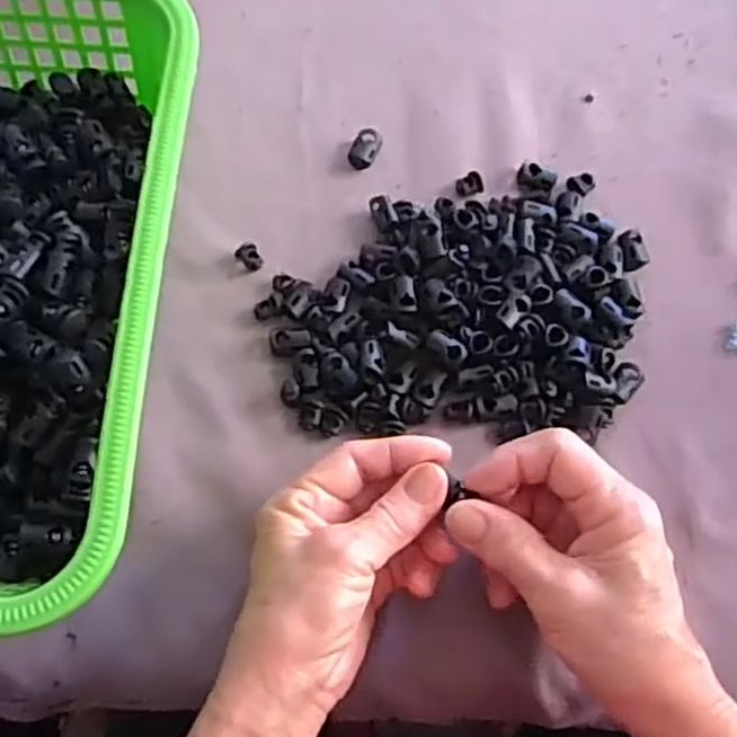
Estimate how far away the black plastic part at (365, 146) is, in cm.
42.9
